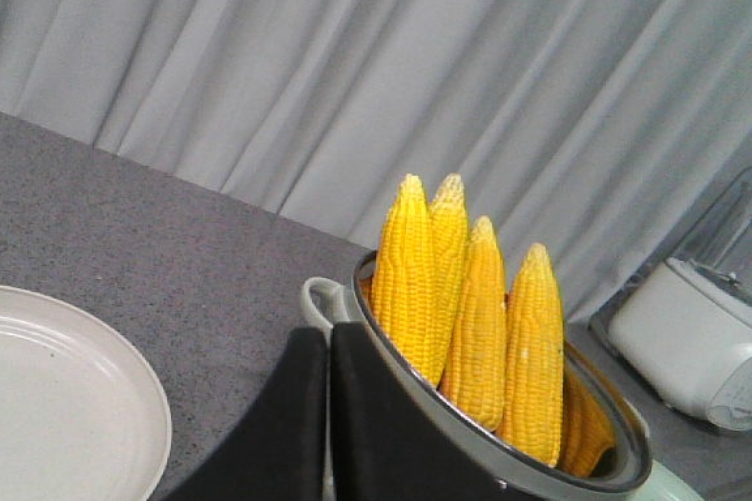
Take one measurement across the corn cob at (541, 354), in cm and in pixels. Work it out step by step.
Real size ≈ 4.3 cm
Opposite edges: (507, 351), (562, 356)
Size in the image = √((562 - 507)² + (356 - 351)²) = 55 px
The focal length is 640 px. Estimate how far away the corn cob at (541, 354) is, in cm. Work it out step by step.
Distance from the camera = focal length × real size / size in the image = 640 × 4.3 / 55 = 50.0 cm
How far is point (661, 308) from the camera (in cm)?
95.8
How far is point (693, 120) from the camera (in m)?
0.91
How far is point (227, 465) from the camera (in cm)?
7.3
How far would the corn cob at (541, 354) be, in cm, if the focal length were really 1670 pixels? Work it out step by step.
Distance from the camera = focal length × real size / size in the image = 1670 × 4.3 / 55 = 130.6 cm
